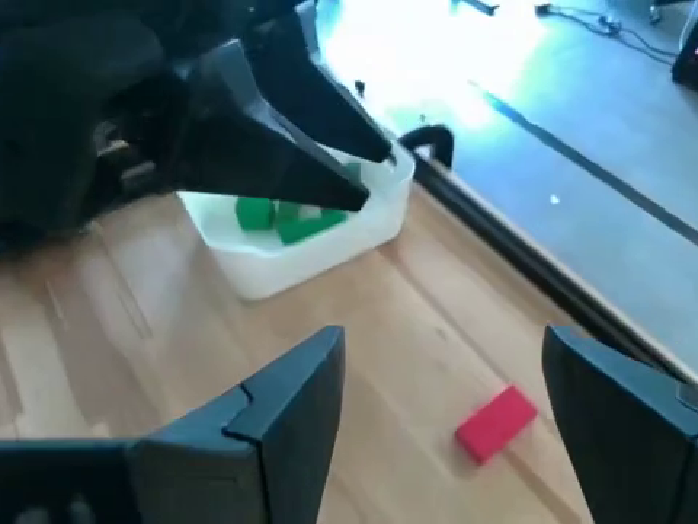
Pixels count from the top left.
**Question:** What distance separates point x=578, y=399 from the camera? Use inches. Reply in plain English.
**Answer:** Looking through the camera, point x=578, y=399 is about 3.3 inches away.

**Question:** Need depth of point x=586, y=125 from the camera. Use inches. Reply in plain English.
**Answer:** The distance from the camera to point x=586, y=125 is 81.0 inches.

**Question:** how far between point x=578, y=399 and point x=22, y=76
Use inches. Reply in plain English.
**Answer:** The distance of point x=578, y=399 from point x=22, y=76 is about 5.7 inches.

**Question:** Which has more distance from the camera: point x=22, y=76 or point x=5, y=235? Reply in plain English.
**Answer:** Of point x=5, y=235 and point x=22, y=76, the one farther from the camera is point x=5, y=235.

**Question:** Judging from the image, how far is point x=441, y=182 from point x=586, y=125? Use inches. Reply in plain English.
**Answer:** A straight line from point x=441, y=182 to point x=586, y=125 would be 75.3 inches long.

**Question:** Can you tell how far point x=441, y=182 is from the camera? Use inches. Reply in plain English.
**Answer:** The camera sees point x=441, y=182 at a depth of 20.4 inches.

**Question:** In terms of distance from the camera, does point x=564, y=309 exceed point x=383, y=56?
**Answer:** No

